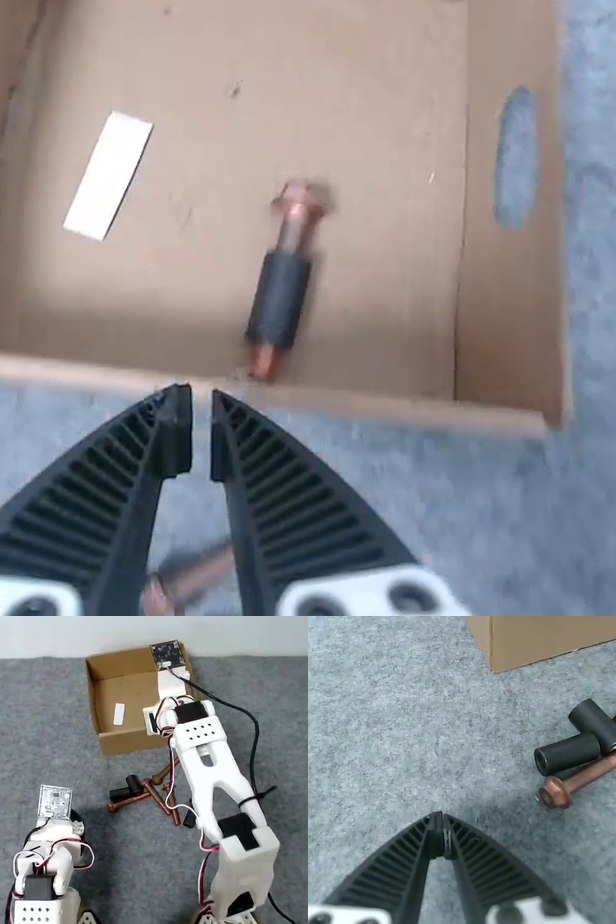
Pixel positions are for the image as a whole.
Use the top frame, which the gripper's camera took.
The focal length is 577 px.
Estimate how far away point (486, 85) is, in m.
0.222
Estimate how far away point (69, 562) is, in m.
0.082
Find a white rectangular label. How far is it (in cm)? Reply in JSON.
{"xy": [109, 192], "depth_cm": 23.1}
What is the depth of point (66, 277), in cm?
22.6
